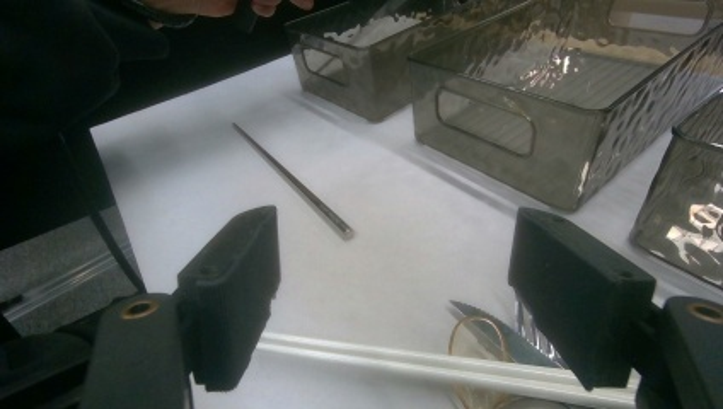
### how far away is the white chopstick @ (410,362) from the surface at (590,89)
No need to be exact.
13 inches

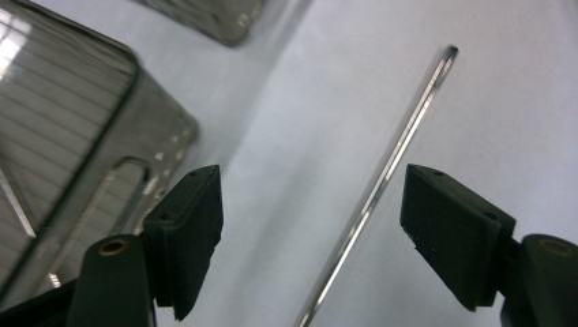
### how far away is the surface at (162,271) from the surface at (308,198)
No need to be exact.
4 inches

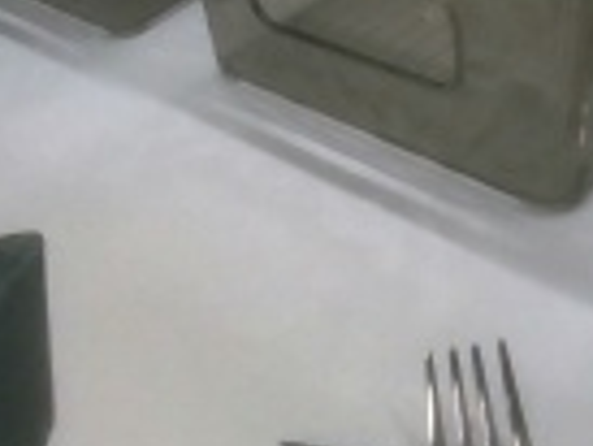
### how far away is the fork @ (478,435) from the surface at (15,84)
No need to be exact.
9 inches

